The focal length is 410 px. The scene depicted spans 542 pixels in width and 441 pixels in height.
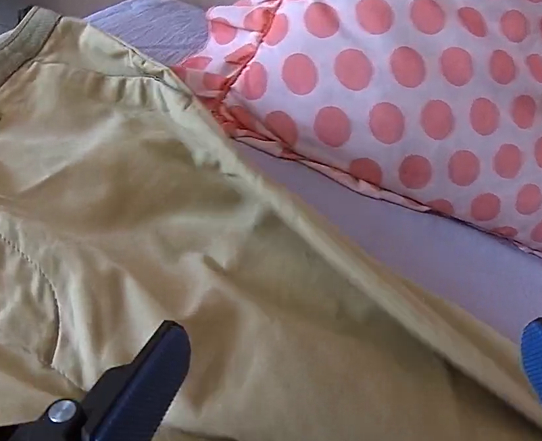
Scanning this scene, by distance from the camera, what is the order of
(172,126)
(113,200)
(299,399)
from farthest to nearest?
1. (172,126)
2. (113,200)
3. (299,399)

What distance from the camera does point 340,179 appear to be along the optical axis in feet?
0.981

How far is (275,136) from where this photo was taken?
29.8 centimetres

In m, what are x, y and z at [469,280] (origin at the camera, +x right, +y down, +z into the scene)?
(0.149, 0.047, 0.279)

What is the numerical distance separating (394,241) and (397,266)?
2.4 cm

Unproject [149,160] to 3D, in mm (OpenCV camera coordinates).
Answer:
(-73, -34, 232)

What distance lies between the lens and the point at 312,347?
175mm

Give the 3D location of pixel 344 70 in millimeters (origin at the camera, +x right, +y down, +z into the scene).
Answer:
(49, -106, 268)

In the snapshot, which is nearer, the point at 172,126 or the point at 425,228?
the point at 172,126

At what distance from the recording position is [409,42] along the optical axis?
25.7 cm

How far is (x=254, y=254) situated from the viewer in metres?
0.223

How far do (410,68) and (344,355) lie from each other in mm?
201

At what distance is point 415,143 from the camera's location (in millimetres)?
278

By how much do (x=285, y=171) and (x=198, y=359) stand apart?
16.7 centimetres

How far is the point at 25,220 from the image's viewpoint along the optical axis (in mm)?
165

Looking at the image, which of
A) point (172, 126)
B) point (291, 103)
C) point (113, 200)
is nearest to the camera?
point (113, 200)

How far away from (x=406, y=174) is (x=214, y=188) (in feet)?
0.472

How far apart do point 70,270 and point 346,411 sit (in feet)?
0.428

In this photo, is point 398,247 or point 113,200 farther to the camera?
point 398,247

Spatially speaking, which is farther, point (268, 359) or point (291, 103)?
point (291, 103)

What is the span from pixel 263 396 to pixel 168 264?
80 millimetres

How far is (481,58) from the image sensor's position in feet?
0.848

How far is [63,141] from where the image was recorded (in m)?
0.218
